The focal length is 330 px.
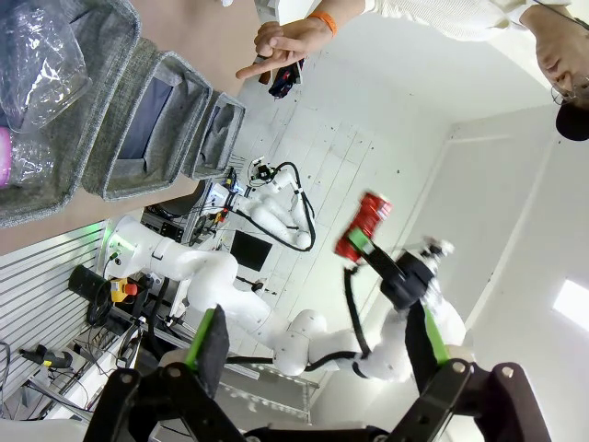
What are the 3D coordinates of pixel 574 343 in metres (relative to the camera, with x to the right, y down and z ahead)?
(1.419, 0.605, 1.203)

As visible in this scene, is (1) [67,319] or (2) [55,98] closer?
(2) [55,98]

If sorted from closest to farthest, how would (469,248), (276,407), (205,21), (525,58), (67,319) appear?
(205,21) → (67,319) → (525,58) → (469,248) → (276,407)

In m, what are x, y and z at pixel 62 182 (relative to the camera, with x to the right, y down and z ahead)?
(-0.257, -0.047, 0.298)

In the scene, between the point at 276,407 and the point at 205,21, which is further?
the point at 276,407

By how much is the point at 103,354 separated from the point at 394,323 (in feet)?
2.920

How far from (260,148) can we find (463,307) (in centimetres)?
271.0

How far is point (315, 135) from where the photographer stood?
12.354ft

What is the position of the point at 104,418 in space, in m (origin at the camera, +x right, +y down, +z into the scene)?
(-0.054, 0.054, 0.071)

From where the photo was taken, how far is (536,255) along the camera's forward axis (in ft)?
5.713

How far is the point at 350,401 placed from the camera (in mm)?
3005

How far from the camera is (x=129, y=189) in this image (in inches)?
19.41

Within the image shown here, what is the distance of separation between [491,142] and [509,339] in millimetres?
1890

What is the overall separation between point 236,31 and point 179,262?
26.01 inches

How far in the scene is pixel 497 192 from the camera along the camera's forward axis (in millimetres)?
2388

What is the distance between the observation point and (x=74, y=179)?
0.299 meters

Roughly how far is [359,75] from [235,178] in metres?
2.231

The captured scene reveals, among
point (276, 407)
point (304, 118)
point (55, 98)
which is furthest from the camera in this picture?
point (304, 118)

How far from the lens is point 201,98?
61.4 cm

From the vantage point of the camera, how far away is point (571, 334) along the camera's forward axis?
49.42 inches

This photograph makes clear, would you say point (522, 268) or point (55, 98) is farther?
point (522, 268)

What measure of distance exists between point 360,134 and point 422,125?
79.6 cm

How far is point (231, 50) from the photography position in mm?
795
